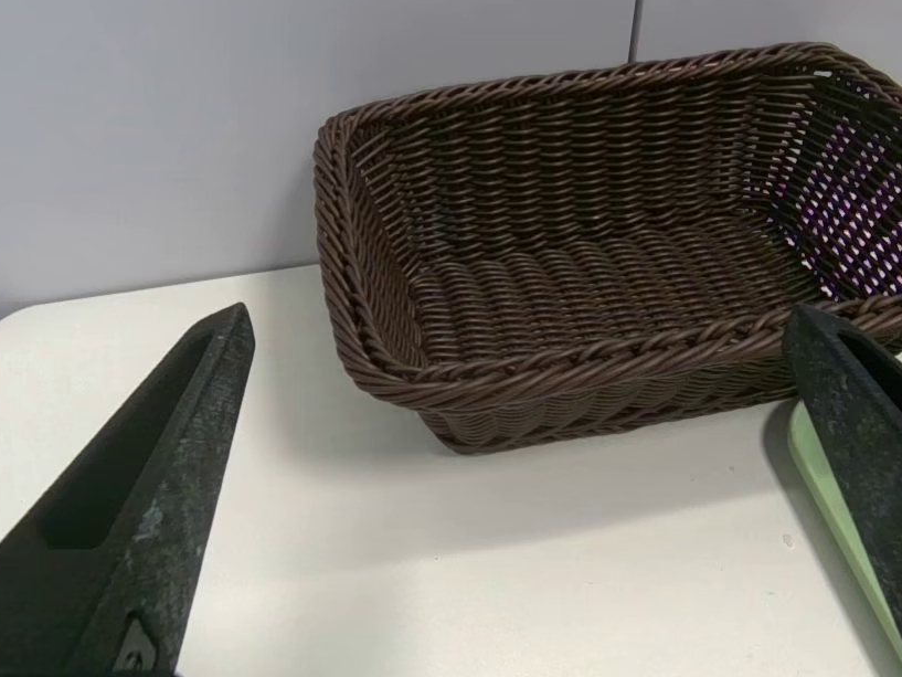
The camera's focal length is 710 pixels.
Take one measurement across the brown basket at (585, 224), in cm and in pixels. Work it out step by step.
True size ≈ 19.0 cm
Edges: (659, 62), (712, 411)
Size in pixels = √((712 - 659)² + (411 - 62)²) = 353 px
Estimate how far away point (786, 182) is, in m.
0.421
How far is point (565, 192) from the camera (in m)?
0.416
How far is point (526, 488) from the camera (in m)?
0.338
